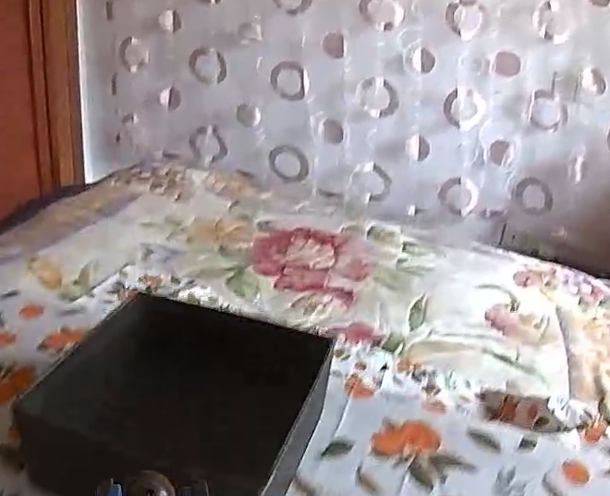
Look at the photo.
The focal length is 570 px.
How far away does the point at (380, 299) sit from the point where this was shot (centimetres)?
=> Estimated at 107.6 cm.
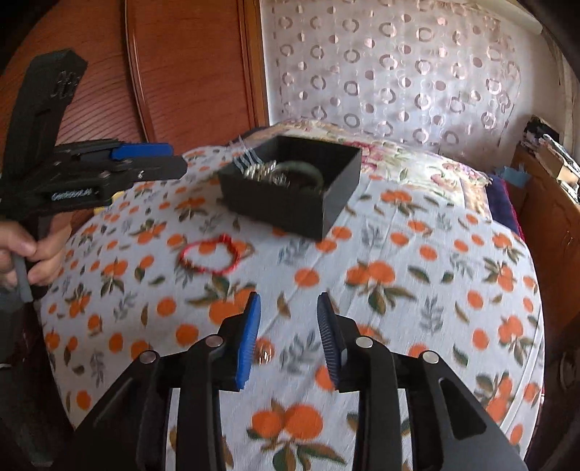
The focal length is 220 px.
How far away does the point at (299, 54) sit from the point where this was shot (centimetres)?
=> Estimated at 151.9 cm.
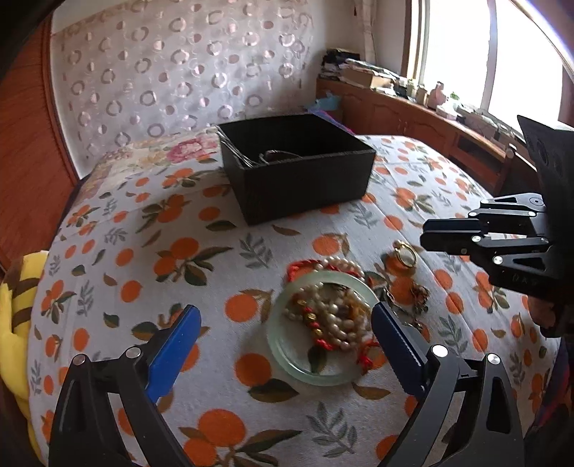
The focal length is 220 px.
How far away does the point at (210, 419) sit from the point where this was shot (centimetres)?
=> Estimated at 8.8 cm.
